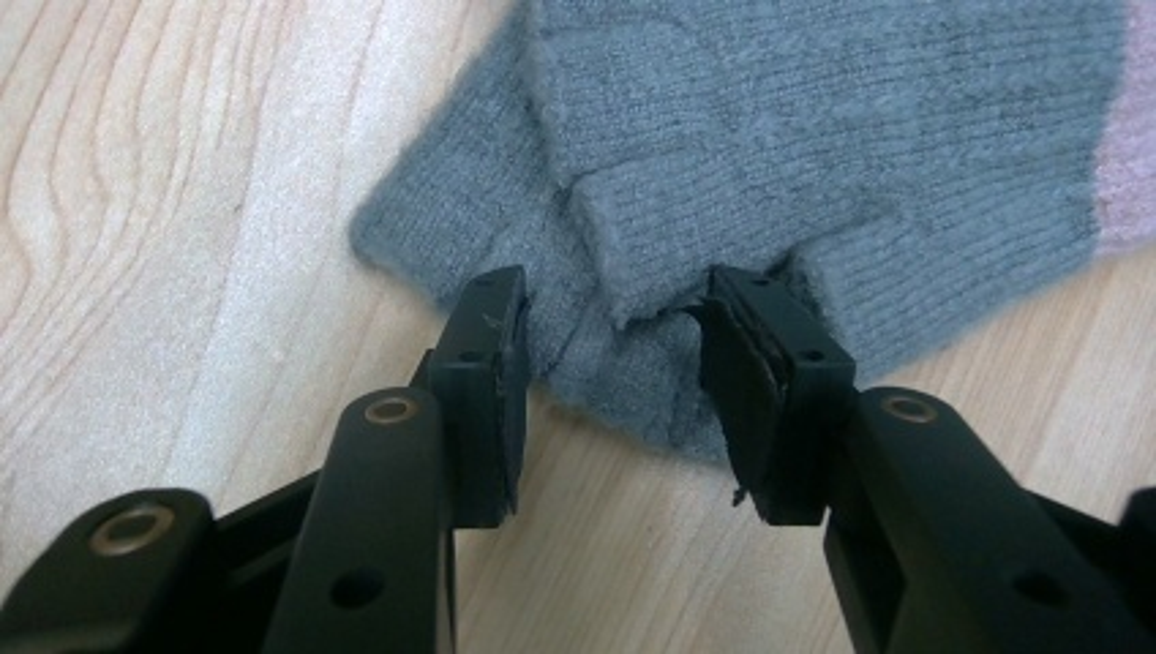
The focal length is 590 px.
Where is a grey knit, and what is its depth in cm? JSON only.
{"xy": [841, 145], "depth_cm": 10.9}
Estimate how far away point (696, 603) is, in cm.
11.7
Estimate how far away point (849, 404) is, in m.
0.074
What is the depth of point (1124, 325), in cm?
13.5
